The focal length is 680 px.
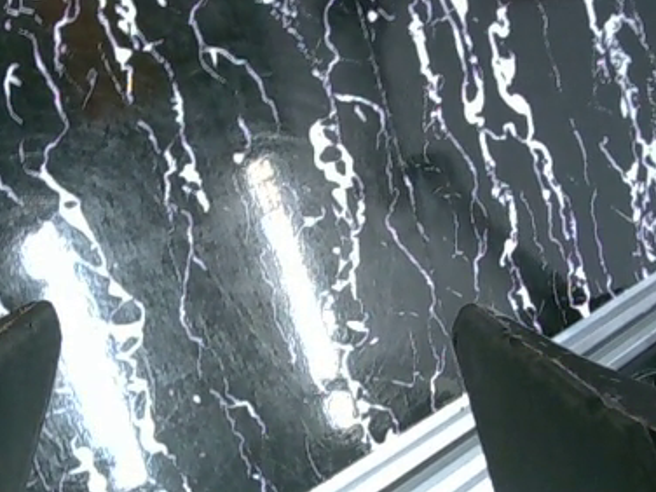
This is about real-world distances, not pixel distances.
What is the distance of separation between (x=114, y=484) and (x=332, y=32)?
285 mm

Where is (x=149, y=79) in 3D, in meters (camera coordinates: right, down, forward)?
(-0.094, -0.088, 0.348)

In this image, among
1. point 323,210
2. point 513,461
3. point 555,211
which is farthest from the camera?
point 555,211

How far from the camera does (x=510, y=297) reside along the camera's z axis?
1.629 ft

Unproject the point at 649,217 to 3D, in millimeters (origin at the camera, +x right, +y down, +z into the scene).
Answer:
(271, -25, 595)

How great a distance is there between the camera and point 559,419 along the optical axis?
0.10 meters

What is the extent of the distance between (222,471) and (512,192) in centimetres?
28.2

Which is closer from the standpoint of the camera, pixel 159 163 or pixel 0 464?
pixel 0 464

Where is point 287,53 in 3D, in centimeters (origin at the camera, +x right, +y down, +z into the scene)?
(-2.4, -11.3, 39.7)

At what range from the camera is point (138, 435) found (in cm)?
34.1

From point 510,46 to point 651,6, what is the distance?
19.1 cm

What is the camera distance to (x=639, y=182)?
589 mm

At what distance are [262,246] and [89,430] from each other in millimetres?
133

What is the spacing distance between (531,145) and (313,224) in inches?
7.96

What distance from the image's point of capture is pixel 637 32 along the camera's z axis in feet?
1.95

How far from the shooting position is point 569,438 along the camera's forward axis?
0.10 metres

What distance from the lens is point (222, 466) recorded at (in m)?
0.37

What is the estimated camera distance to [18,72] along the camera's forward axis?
311 millimetres

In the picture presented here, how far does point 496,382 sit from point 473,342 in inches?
0.54

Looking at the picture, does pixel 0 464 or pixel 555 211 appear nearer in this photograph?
pixel 0 464

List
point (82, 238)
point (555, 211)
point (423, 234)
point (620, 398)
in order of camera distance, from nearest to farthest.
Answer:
point (620, 398)
point (82, 238)
point (423, 234)
point (555, 211)

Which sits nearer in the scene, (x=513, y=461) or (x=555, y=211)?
(x=513, y=461)

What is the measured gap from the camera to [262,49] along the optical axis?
15.25 inches
